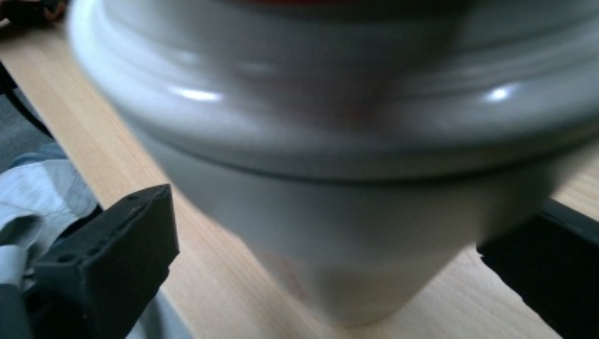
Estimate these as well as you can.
Query: ok so the surface at (52, 50) and the surface at (449, 322), which one is further away from the camera in this shot
Result: the surface at (52, 50)
Query: Please give distance of the surface at (85, 143) from the surface at (52, 50). [cm]
Result: ~16.8 centimetres
Query: What's the depth to the surface at (202, 219) in cm?
Result: ~18.6 centimetres
